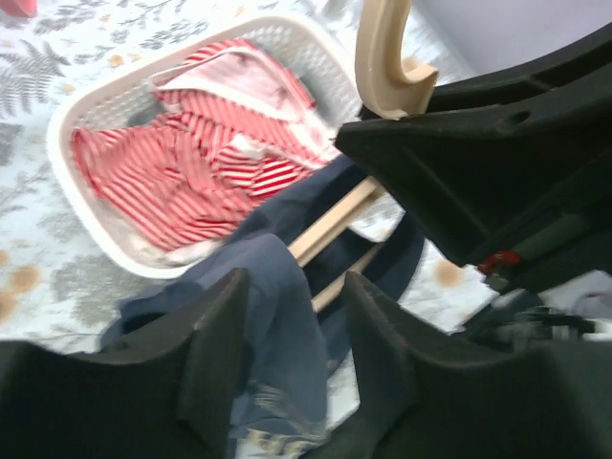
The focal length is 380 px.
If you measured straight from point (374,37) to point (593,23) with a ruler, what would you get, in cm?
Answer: 55.5 cm
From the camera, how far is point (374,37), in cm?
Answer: 10.0 cm
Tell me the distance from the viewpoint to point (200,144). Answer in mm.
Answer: 433 mm
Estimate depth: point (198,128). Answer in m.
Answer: 0.434 m
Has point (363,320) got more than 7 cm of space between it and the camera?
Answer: Yes
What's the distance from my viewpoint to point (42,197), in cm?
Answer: 45.6 cm
